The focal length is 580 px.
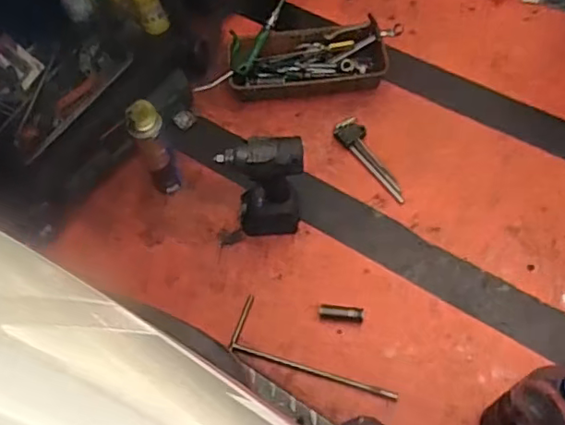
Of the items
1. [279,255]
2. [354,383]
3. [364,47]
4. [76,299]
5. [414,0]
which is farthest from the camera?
[414,0]

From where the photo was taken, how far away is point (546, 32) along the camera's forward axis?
1402 millimetres

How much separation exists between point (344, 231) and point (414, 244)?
0.451 feet

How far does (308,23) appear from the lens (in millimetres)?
1355

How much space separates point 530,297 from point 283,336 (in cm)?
46.0

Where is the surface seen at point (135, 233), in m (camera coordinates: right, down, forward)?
(-0.292, 0.041, 1.141)

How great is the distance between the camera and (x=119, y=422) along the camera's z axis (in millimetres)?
241

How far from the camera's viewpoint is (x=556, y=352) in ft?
3.236

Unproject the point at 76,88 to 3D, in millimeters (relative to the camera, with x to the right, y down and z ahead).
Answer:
(-418, -252, 1169)

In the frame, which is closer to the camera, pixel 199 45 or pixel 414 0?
pixel 199 45

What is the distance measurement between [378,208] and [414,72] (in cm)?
40.5

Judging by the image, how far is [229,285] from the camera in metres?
1.092

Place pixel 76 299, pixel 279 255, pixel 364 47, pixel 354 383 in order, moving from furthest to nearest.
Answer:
pixel 364 47, pixel 279 255, pixel 354 383, pixel 76 299

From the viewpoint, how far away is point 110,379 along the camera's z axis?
24.4 cm

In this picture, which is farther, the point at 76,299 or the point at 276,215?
the point at 276,215

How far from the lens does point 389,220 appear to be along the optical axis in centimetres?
115.3

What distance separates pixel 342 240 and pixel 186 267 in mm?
309

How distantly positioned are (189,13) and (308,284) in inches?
30.89

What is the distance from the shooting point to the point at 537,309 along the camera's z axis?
1.047 m

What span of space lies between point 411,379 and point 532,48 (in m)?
0.878

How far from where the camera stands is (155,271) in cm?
109.9

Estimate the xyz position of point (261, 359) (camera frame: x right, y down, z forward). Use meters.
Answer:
(-0.036, 0.257, 1.006)

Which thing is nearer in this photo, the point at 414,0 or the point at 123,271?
the point at 123,271
